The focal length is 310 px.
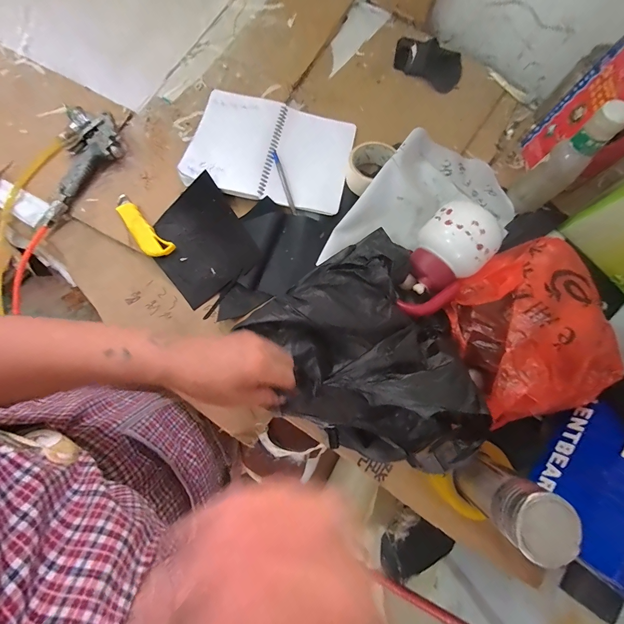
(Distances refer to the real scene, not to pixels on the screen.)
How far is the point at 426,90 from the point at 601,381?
609mm

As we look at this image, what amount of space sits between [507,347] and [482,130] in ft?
1.471

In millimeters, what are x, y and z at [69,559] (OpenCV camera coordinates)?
(-151, 155, 193)

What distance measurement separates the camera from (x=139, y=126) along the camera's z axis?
0.592m

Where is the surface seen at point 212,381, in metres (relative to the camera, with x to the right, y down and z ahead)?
(-0.089, 0.063, 0.278)

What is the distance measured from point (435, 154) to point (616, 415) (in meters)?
0.499

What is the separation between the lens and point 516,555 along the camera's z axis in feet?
1.493

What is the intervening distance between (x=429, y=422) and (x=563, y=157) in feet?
1.516

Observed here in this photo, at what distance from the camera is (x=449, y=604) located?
78.2 cm

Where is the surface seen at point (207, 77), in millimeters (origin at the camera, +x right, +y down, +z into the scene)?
(-209, -470, 620)

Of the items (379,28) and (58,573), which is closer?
(58,573)

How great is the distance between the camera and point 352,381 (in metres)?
0.413

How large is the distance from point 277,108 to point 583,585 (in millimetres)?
962

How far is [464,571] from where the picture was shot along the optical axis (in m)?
0.798

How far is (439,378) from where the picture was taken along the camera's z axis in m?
0.401

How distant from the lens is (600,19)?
547 millimetres

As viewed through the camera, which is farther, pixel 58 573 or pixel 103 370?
pixel 103 370

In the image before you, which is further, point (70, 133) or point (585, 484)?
point (70, 133)

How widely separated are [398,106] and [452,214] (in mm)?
311

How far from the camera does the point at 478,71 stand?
64.0 cm

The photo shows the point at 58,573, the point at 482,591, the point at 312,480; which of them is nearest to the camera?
the point at 58,573

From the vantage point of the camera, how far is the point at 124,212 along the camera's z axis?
531mm

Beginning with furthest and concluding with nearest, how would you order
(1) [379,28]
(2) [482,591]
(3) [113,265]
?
1. (2) [482,591]
2. (1) [379,28]
3. (3) [113,265]
